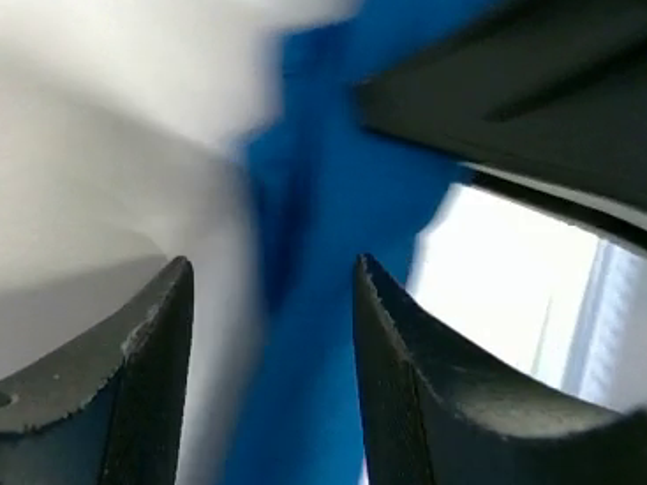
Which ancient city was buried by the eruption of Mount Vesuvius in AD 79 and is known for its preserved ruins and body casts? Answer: Pompeii
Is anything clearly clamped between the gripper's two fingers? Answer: No, the fingers are apart
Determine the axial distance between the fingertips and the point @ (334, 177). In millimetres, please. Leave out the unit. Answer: 26
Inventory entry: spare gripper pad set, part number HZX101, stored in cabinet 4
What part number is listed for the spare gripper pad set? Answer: HZX101
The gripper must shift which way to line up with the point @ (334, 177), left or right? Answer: right
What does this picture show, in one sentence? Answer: A blurry close-up shows two dark gripper fingers in front of blue and whitish material, with another dark object at the upper right and a bright area behind it.
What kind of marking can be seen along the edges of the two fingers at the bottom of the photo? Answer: Pale scuffs and wear
